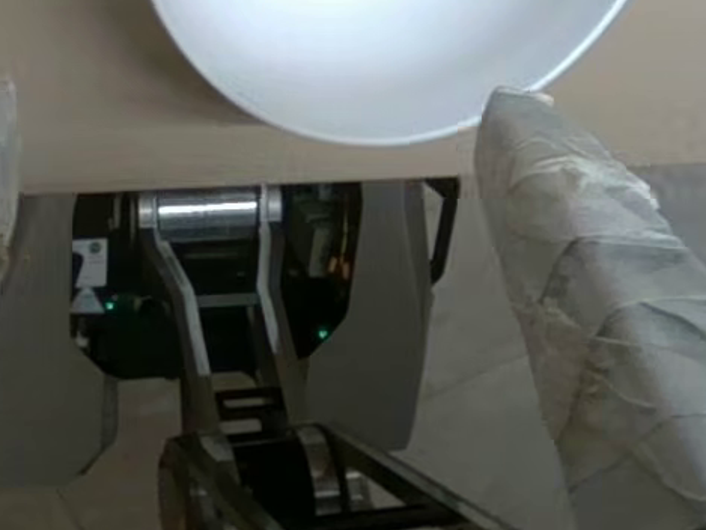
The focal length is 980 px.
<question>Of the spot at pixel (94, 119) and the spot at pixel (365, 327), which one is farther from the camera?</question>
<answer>The spot at pixel (365, 327) is more distant.</answer>
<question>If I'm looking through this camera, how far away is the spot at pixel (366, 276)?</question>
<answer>Approximately 116 cm.</answer>
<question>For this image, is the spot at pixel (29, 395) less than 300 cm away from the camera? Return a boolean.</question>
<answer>true</answer>
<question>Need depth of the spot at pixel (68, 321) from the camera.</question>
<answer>104 cm or so.</answer>
